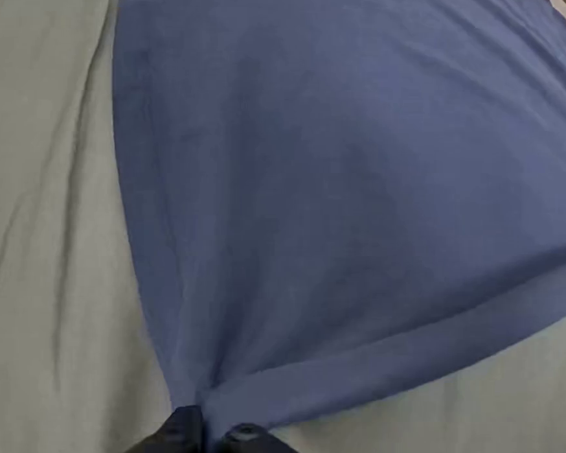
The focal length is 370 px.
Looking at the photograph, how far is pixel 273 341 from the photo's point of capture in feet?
0.472

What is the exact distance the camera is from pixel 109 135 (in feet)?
0.522

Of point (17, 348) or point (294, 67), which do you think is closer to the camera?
point (17, 348)

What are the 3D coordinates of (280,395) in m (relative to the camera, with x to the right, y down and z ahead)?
(0.001, 0.066, 0.136)

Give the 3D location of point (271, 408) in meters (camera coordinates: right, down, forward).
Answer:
(-0.002, 0.071, 0.133)

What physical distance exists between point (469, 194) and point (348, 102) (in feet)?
0.290

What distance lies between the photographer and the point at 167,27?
196mm

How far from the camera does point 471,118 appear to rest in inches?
9.25

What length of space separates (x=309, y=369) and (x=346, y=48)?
19.3 cm

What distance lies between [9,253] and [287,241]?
122 mm

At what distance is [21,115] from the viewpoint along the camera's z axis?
0.494ft

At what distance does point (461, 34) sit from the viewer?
0.281m

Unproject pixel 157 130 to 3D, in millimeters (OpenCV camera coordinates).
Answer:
(-59, -48, 167)

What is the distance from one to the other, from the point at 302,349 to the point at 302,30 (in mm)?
193

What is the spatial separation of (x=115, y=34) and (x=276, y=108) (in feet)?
0.350

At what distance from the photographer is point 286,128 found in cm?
18.6

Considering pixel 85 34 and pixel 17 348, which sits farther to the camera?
pixel 85 34

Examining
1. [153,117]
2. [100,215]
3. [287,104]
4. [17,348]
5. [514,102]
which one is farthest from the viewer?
[514,102]

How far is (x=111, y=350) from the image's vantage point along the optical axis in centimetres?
12.5

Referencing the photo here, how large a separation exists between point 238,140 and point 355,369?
0.118 meters

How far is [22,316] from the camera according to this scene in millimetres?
118

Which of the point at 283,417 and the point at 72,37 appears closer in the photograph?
the point at 283,417

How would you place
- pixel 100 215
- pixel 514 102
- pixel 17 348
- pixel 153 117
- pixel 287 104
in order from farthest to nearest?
pixel 514 102
pixel 287 104
pixel 153 117
pixel 100 215
pixel 17 348
